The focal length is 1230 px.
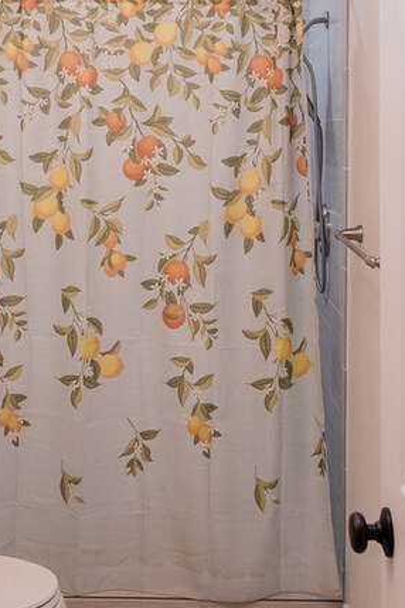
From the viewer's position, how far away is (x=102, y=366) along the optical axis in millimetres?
3794

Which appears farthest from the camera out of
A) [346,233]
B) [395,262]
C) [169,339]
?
[169,339]

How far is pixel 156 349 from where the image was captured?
12.5 ft

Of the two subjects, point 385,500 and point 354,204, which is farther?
point 354,204

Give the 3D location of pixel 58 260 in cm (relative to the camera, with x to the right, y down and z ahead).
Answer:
(-44, -13, 374)

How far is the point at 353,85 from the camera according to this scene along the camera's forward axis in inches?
137

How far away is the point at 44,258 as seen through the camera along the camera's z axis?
3.74 meters

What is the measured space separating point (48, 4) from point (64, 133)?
39 centimetres

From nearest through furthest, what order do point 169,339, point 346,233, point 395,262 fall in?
point 395,262
point 346,233
point 169,339

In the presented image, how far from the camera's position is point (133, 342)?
3797mm

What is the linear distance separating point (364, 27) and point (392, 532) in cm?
200

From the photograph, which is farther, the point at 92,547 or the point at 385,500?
the point at 92,547

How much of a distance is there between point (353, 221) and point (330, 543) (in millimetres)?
1049

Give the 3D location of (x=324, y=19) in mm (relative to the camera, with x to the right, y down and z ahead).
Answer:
(386, -902, 3925)

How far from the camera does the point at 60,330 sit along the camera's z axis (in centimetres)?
377

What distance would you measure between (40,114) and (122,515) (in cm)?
128

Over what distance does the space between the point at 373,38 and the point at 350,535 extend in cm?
183

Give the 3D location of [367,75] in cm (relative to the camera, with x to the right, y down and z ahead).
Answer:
(43, -60, 325)

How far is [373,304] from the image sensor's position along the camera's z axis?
10.3ft

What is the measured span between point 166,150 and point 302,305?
24.8 inches

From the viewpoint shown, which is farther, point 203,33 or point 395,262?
point 203,33

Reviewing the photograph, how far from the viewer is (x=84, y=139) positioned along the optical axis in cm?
371

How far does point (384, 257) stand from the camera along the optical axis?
1718mm
